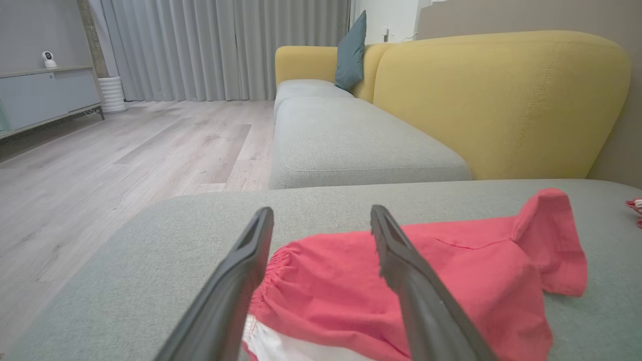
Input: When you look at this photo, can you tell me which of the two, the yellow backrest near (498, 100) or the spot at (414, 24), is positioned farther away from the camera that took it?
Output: spot at (414, 24)
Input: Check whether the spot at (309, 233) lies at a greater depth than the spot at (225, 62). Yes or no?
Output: No
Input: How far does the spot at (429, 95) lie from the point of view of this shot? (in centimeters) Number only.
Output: 98.1
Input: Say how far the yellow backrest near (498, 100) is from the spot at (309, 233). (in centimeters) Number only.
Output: 65.8
